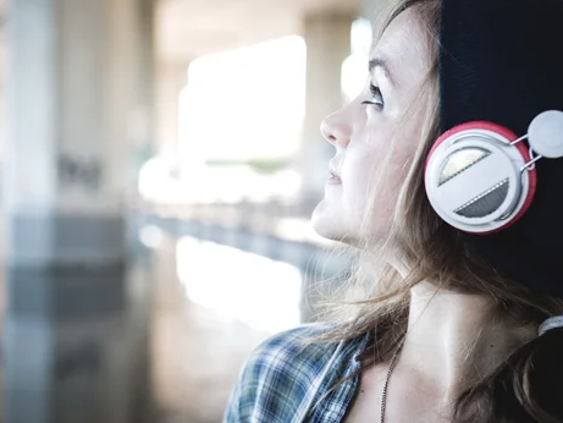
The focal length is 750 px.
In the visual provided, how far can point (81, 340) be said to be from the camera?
27.8 ft

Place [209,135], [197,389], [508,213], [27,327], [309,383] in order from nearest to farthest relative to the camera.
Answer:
[508,213], [309,383], [197,389], [27,327], [209,135]

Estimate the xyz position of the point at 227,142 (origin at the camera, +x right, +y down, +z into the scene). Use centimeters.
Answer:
(-424, -544, 5899)

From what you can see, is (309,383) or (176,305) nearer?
(309,383)

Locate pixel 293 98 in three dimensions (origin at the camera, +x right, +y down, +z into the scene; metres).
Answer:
(0.54, -5.03, 33.41)

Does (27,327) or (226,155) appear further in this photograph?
(226,155)

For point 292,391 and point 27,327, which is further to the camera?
point 27,327

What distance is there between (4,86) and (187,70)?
112 ft

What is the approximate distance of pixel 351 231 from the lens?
5.39 feet

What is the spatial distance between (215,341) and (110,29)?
25.0 feet

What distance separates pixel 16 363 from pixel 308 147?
943 inches

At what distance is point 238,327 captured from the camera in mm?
9268

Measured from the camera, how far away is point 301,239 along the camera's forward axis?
51.4ft

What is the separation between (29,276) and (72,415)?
7.78 m

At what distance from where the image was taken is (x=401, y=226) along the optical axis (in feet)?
5.03

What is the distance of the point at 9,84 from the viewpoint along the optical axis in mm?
13644

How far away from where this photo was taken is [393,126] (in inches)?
62.7

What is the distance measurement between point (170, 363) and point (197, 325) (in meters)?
1.86

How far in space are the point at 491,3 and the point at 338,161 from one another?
0.48m

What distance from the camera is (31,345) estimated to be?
821cm

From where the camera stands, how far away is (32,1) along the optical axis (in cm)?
1352

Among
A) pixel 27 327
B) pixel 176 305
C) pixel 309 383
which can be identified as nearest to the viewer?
pixel 309 383

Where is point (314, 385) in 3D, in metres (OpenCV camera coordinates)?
(0.07, 0.38, 1.63)
